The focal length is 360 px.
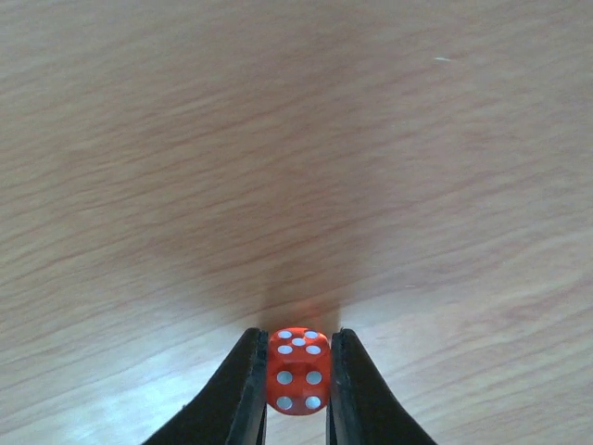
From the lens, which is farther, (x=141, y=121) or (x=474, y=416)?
(x=474, y=416)

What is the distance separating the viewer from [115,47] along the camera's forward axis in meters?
0.086

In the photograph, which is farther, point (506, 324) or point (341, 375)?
point (506, 324)

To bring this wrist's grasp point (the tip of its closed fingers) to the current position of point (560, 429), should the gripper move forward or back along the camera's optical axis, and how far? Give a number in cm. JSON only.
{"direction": "forward", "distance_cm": 1.9}

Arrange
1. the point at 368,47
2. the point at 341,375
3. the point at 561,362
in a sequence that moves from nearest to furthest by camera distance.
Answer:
the point at 341,375
the point at 368,47
the point at 561,362

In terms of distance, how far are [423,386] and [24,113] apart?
0.132 meters

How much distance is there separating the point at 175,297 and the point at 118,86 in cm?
5.6

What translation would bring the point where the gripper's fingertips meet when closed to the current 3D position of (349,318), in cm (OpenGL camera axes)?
(1.4, 0.5, -0.7)

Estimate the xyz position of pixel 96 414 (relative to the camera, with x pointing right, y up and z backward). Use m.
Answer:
(-0.059, -0.057, -0.106)

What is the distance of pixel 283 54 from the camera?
0.088 meters

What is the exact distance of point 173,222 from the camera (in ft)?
0.312

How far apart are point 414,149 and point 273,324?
2.41 inches

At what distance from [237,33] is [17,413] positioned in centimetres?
12.3

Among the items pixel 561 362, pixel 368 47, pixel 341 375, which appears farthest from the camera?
pixel 561 362

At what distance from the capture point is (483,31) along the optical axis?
0.290 ft

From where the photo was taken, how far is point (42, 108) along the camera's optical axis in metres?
0.088

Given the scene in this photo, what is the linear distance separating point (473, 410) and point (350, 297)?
5.6 centimetres

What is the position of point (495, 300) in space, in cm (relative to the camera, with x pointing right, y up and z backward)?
(5.8, -2.3, -10.4)

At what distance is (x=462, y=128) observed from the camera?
0.306 feet

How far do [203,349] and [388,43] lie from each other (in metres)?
0.095

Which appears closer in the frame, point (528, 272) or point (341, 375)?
point (341, 375)

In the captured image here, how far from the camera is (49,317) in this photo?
0.099m

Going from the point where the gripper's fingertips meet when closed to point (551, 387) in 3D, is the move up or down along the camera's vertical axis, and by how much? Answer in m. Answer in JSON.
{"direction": "down", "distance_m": 0.019}

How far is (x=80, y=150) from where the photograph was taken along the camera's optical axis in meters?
0.090

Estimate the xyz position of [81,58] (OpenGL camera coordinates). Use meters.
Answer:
(-0.051, 0.039, -0.086)

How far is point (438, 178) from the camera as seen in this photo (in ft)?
0.314

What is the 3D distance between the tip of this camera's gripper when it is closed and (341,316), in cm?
1.5
